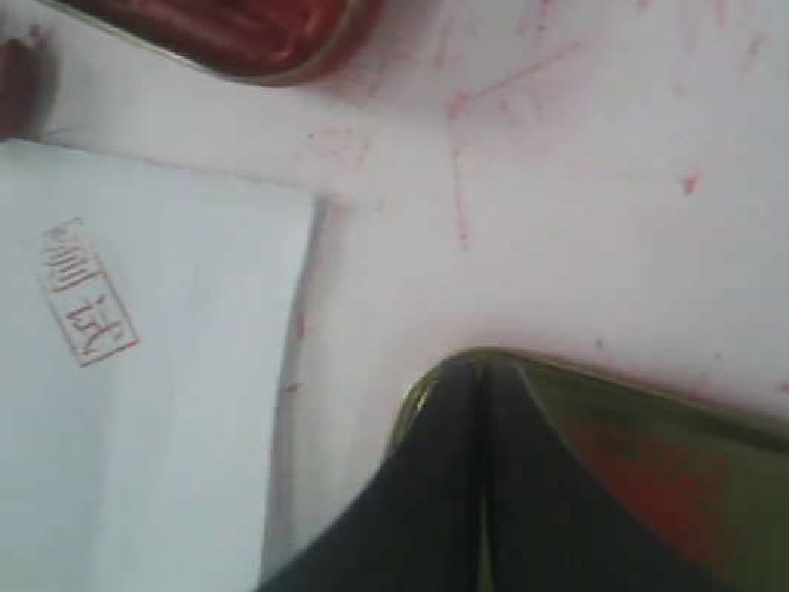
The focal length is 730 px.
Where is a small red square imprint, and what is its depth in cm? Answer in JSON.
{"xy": [91, 310], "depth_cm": 21.1}
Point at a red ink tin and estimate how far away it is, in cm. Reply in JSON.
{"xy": [223, 6], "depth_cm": 18.2}
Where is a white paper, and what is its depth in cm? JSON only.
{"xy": [149, 405], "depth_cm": 21.2}
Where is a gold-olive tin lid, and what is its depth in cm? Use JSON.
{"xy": [742, 494], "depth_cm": 18.2}
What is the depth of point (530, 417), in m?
0.10
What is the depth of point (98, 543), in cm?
22.1
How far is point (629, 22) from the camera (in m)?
0.18
